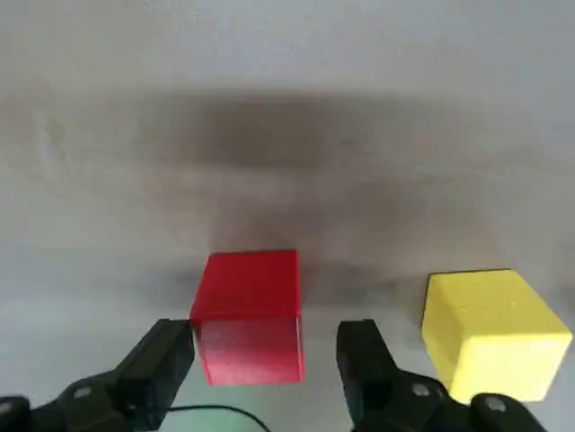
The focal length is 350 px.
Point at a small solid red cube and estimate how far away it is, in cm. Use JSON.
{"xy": [246, 310], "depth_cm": 14.8}
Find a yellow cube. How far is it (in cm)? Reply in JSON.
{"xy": [494, 337], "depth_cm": 15.5}
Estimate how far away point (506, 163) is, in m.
0.17
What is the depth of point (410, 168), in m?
0.17
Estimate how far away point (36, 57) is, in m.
0.14
